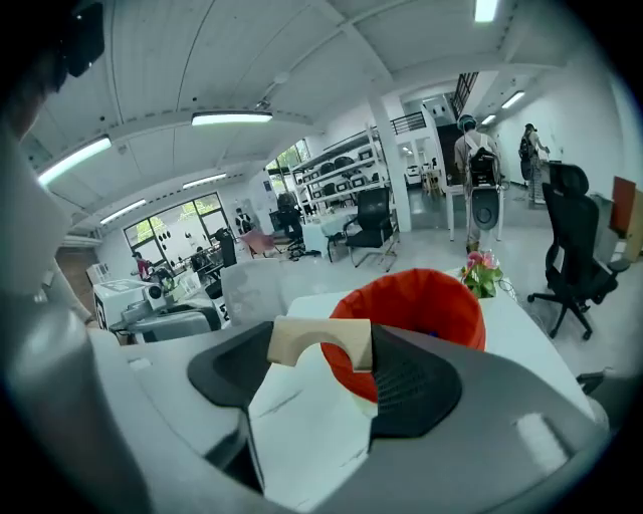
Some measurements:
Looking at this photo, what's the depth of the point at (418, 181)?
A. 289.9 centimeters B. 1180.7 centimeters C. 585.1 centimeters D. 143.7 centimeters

C. 585.1 centimeters

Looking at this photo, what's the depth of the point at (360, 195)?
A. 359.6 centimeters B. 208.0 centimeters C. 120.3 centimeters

B. 208.0 centimeters

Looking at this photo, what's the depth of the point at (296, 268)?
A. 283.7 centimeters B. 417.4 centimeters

A. 283.7 centimeters

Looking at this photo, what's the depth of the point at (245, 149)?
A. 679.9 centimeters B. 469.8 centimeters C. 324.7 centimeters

C. 324.7 centimeters

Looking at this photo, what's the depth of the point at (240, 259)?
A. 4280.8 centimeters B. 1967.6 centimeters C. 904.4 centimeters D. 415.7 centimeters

D. 415.7 centimeters

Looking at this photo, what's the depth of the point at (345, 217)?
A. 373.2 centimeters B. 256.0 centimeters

B. 256.0 centimeters

